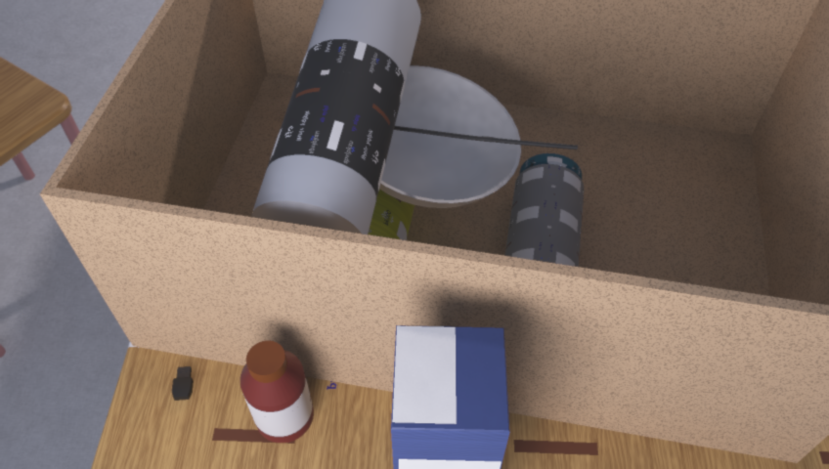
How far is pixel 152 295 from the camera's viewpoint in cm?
61.8

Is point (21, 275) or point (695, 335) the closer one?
point (695, 335)

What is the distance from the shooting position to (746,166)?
83.9 cm

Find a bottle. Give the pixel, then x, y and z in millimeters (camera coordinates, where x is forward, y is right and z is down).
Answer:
(277, 392), at (585, -107, 123)

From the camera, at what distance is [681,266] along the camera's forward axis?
2.482ft

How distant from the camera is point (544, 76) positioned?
2.817 feet

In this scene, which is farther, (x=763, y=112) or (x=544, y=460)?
(x=763, y=112)

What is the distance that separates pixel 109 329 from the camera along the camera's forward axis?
1.72 meters

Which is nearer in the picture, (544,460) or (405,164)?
(544,460)

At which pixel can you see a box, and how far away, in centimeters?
(449, 398), 45.7 centimeters

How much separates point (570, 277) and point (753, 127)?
492 mm

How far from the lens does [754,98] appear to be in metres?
0.83

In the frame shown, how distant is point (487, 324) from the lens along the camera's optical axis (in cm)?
55.5

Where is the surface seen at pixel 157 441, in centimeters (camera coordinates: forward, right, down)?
(64.9, -22.2, 17.9)

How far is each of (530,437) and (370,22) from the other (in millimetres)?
377

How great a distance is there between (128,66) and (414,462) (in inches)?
15.32

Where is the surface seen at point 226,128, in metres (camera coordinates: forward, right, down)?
(0.831, -0.208, -0.117)

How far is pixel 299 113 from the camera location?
57.5 cm

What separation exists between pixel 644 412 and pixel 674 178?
31.2 cm
